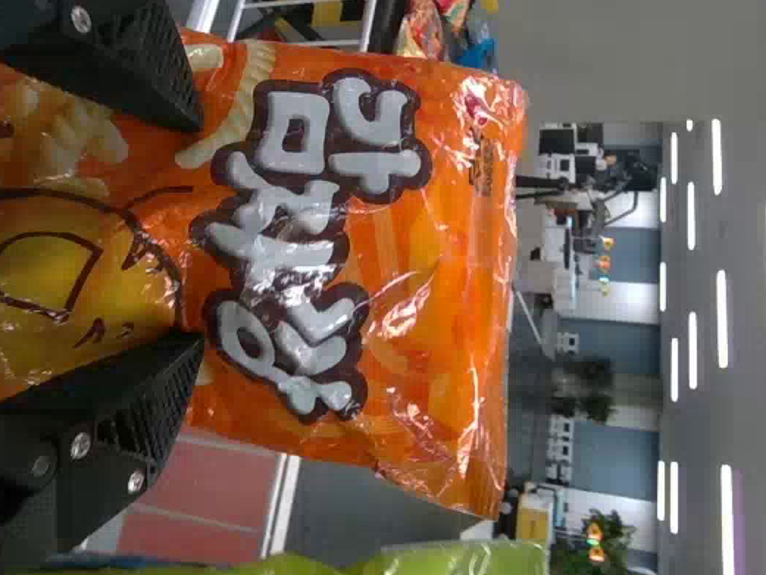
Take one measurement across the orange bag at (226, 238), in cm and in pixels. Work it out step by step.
True span ≈ 11.9 cm
Edge pixels: (203, 430), (251, 40)
Span in pixels = √((251 - 203)² + (430 - 40)²) = 393 px
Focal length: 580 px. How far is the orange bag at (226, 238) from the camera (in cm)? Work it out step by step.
Depth = focal length · true span / span in pixels = 580 · 11.9 / 393 = 17.6 cm
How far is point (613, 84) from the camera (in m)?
2.05
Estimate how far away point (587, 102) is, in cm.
215.8
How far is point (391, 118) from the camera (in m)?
0.17
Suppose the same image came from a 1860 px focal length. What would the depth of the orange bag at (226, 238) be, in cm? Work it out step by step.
Depth = focal length · true span / span in pixels = 1860 · 11.9 / 393 = 56.3 cm
